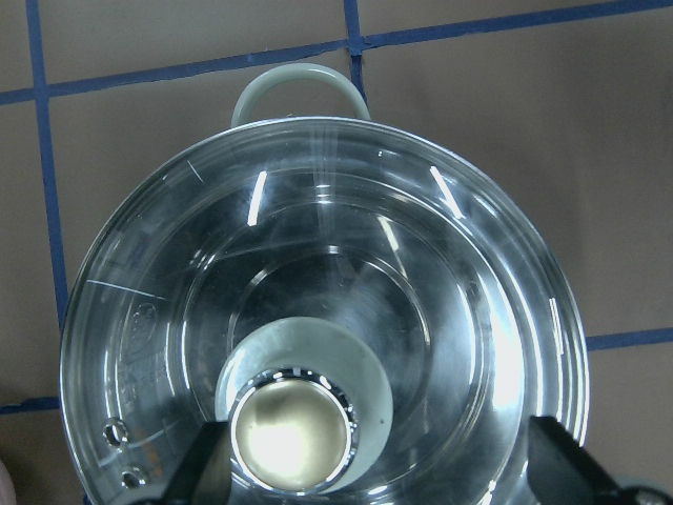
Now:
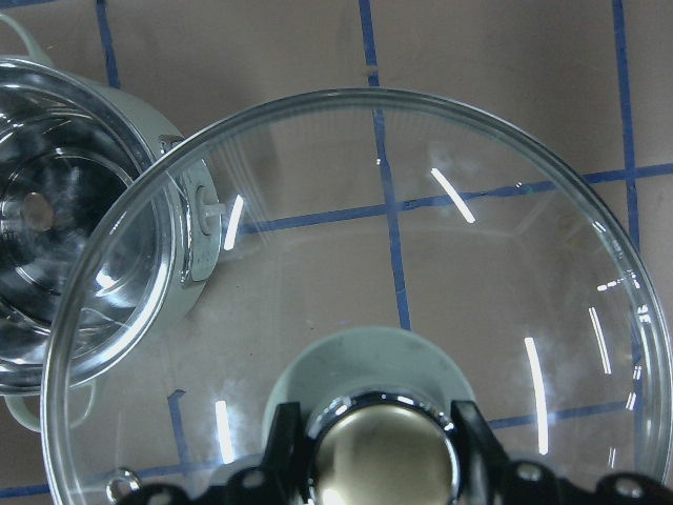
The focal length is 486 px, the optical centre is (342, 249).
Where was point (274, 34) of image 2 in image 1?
[581, 97]
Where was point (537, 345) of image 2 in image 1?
out of view
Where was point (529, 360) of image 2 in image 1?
out of view
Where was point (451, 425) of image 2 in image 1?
on the gripper
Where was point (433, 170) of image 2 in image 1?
out of view
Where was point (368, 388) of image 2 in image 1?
moved
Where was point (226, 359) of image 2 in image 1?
out of view
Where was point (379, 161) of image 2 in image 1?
out of view
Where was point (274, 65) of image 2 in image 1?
[580, 136]
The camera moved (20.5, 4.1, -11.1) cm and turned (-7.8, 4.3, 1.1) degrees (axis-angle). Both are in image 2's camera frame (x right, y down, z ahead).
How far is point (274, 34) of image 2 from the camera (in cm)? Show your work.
In image 1: (581, 97)
Lens distortion: small
With the camera's turn undone = (581, 97) rotated by (7.8, -4.3, -1.1) degrees = (545, 23)
Parallax in x = 545 - 274 = 271 px
Pixels from centre = 545 - 342 = 203 px
Depth = (focal length * move right - pixels from centre * move ahead) / parallax = (486 * 20.5 - 203 * (-11.1)) / 271 = (9963 - (-2253.3)) / 271 = 12216.3 / 271 = 45.1 cm
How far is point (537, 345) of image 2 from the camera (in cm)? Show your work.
In image 1: out of view, so can't triangulate
Depth by eye ≈ 46.7 cm
